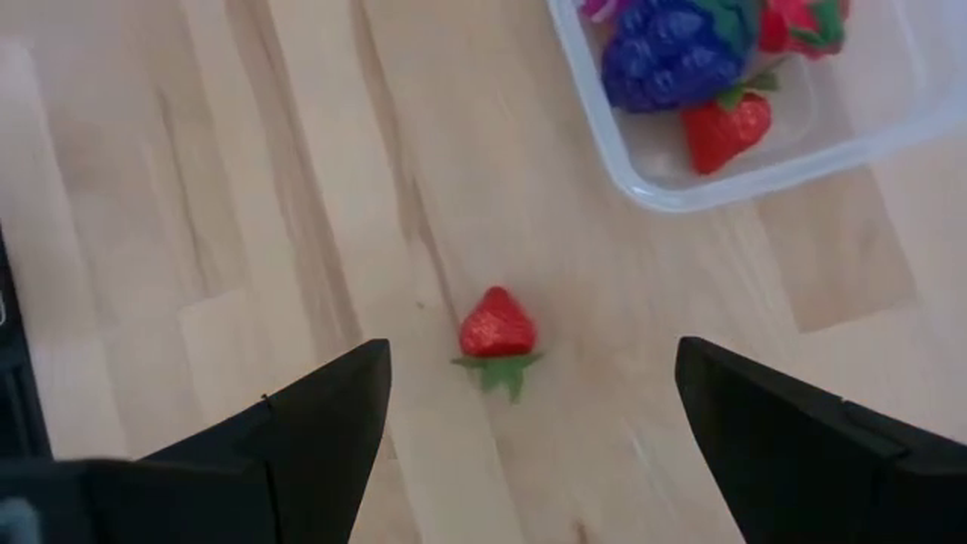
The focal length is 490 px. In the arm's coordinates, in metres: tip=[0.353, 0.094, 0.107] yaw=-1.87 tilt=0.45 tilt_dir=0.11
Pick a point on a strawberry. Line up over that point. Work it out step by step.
Strawberry: at (497, 325)
Going straight down, the gripper lands at: (557, 328)
Gap right in the picture: about -0.023 m
Gap up in the picture: about 0.002 m
Picture right, in the arm's axes = (cos(yaw), sin(yaw)) = (cos(-1.87), sin(-1.87)) = (-0.295, -0.956)
Picture up, in the arm's axes = (-sin(yaw), cos(yaw)) = (0.956, -0.295)
Move = gap right * picture right + gap up * picture up = -0.023 * (-0.295, -0.956) + 0.002 * (0.956, -0.295) = (0.009, 0.021) m
Goal = tip + move = (0.353, 0.094) + (0.009, 0.021) = (0.362, 0.115) m
Length of the move = sqrt(0.009^2 + 0.021^2) = 0.023 m
Lined up before moving (within 0.02 m)? 0.023 >= 0.02, so no
